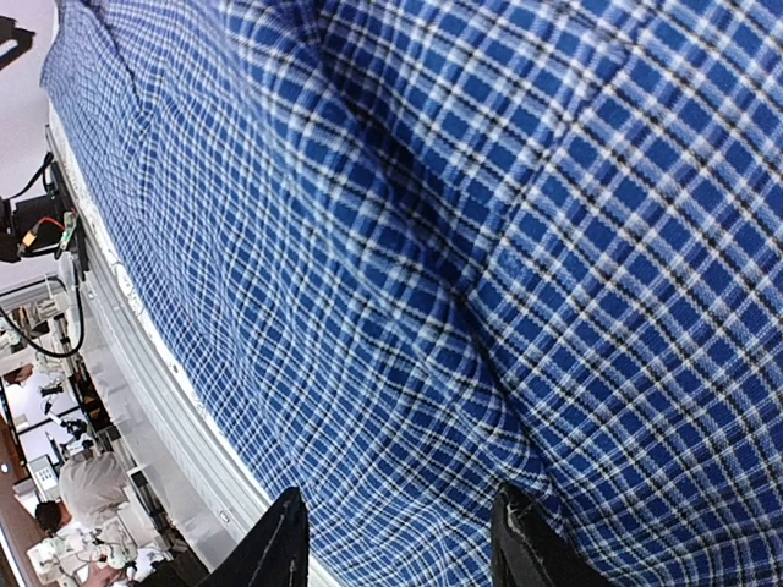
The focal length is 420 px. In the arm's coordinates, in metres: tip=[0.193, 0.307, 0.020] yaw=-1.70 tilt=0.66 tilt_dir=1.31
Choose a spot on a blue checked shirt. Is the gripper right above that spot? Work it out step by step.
Blue checked shirt: pixel (514, 220)
Going straight down, the gripper lands at: (426, 477)
Error right in the picture ≈ 0.015 m
Error up in the picture ≈ 0.068 m
Picture right, in the arm's axes = (cos(yaw), sin(yaw)) = (cos(-1.70), sin(-1.70)) = (-0.129, -0.992)
Picture up, in the arm's axes = (-sin(yaw), cos(yaw)) = (0.992, -0.129)
Move = error right × picture right + error up × picture up = 0.015 × (-0.129, -0.992) + 0.068 × (0.992, -0.129) = (0.066, -0.024) m
New position = tip + move = (0.193, 0.307) + (0.066, -0.024) = (0.259, 0.283) m
Distance to move = √(0.066² + (-0.024)²) = 0.070 m
Lined up (within 0.02 m)? 0.070 ≥ 0.02, so no
